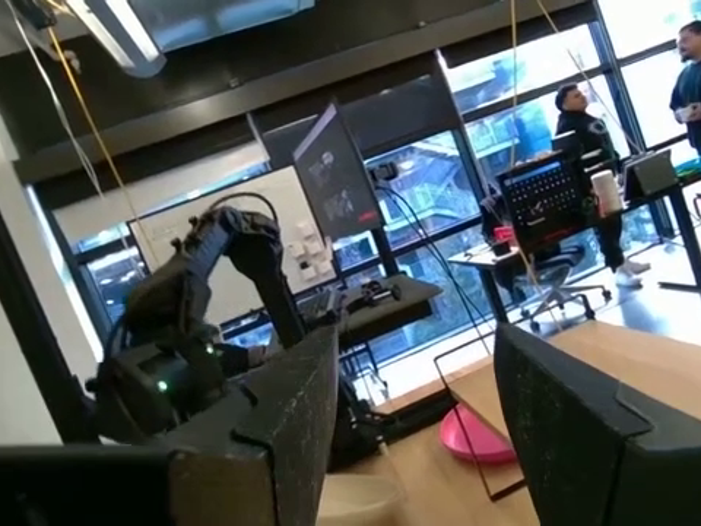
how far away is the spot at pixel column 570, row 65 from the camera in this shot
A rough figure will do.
379 centimeters

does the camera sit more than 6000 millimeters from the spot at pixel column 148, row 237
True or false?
false

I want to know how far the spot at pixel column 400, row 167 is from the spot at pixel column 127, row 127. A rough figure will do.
194 centimeters

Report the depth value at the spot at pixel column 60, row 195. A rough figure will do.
332 centimeters

